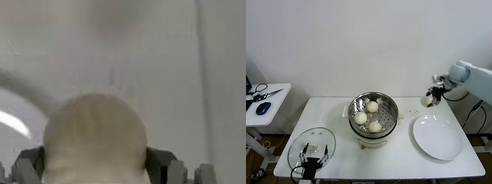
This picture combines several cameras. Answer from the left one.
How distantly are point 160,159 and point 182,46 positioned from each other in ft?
1.073

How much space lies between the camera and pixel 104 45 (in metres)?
0.462

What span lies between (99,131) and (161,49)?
0.968 ft

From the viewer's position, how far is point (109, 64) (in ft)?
1.522

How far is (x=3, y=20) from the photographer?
1.350ft

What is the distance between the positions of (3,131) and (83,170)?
0.233 meters

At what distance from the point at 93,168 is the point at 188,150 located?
31.5cm

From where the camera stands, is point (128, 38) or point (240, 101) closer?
point (128, 38)

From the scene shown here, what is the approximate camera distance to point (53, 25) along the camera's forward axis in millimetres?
436

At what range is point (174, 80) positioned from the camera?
49.9cm

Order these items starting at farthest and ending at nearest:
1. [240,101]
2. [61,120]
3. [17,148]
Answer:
[240,101] > [17,148] > [61,120]

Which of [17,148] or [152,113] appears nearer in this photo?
[17,148]

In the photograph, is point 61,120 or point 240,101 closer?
point 61,120

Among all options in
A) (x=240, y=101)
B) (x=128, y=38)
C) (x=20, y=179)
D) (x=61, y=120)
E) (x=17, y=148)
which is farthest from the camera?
(x=240, y=101)

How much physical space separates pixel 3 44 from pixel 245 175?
395 millimetres

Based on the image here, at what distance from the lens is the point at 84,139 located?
22.0 cm

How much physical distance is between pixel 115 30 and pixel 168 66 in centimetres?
9.8

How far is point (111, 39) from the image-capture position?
46.6 centimetres

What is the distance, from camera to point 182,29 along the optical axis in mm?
507

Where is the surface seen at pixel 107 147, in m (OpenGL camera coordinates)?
(-0.011, -0.038, -0.219)

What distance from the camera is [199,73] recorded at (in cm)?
51.5

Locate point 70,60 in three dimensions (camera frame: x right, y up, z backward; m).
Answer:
(-0.074, 0.044, -0.443)

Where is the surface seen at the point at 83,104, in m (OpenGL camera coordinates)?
(-0.029, -0.009, -0.230)
